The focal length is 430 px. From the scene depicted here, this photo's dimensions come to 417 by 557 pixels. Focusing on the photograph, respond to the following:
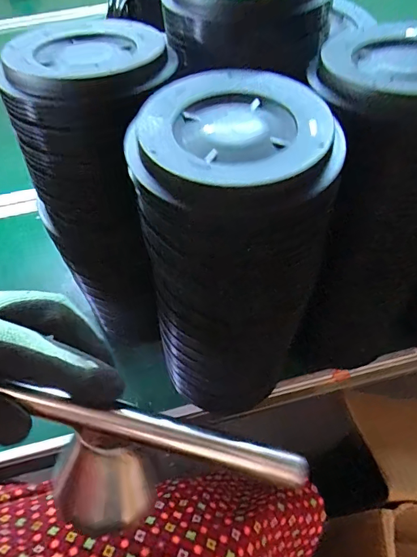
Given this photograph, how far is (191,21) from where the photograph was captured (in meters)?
0.304

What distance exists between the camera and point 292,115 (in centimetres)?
24.6

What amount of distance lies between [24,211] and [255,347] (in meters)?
0.405

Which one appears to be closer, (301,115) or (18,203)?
(301,115)

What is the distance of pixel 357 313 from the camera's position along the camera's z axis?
40.7 centimetres

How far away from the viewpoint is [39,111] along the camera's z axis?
0.889 feet

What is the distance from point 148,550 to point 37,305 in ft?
0.607

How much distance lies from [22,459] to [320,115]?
419 mm

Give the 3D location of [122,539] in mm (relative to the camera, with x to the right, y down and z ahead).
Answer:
(-59, 178, 297)

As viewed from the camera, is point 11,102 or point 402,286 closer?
point 11,102

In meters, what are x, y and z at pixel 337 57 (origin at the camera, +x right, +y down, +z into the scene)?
(0.085, -0.145, 0.285)

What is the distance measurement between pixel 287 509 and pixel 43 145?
334mm

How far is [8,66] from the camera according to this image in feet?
0.884

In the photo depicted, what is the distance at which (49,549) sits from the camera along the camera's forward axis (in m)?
0.297

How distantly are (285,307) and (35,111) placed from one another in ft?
0.825

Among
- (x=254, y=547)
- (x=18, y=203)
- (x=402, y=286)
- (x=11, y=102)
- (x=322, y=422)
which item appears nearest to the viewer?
(x=11, y=102)

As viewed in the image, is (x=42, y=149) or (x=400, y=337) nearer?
(x=42, y=149)

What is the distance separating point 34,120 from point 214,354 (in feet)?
0.815

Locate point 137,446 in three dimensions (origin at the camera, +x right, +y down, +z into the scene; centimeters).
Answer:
(-3.7, 8.7, 22.4)

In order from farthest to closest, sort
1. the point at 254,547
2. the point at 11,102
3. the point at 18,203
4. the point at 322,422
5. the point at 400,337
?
1. the point at 322,422
2. the point at 18,203
3. the point at 400,337
4. the point at 254,547
5. the point at 11,102

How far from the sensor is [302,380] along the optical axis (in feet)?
1.514

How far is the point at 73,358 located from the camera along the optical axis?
21.4 centimetres

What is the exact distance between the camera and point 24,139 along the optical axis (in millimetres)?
291
